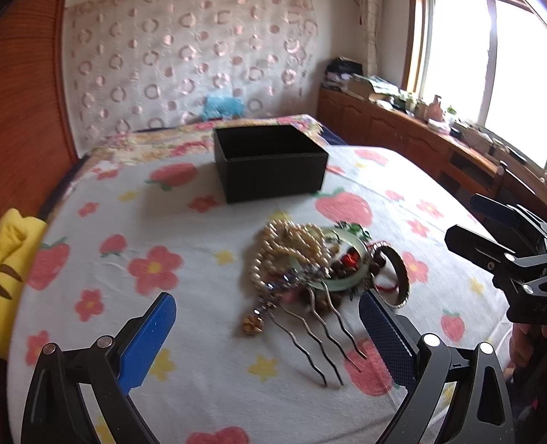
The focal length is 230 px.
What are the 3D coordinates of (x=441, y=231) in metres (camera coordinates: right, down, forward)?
(0.240, 0.011, 0.262)

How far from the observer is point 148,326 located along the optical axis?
7.5 centimetres

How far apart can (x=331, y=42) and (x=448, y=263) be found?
7.996ft

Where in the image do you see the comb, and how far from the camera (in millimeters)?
[320, 342], 148 millimeters

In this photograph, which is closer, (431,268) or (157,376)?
(157,376)

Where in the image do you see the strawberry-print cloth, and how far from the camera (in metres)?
[127,220], 0.232 metres

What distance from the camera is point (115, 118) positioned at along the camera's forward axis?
1.550 m

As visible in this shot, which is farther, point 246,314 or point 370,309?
point 246,314

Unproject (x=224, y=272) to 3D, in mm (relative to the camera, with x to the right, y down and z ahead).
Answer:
(-43, 44, 192)

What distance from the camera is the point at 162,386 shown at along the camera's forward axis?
11.0 cm

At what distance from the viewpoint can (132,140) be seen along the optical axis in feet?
3.592

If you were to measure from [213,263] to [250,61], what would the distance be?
83.54 inches

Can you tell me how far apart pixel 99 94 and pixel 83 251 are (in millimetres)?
2100

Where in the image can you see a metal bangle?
(401,276)

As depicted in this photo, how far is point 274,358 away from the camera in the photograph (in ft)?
0.451

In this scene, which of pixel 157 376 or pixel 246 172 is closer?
pixel 157 376

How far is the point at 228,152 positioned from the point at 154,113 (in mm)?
1885

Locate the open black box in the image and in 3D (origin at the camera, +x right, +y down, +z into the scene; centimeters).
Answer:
[269,162], at (-0.4, -6.6, 24.7)

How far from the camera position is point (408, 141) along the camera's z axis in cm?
126.2

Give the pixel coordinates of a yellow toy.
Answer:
(2, 273)

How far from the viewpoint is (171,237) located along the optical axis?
0.716 feet

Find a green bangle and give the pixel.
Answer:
(342, 282)

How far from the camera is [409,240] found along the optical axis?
0.796 ft
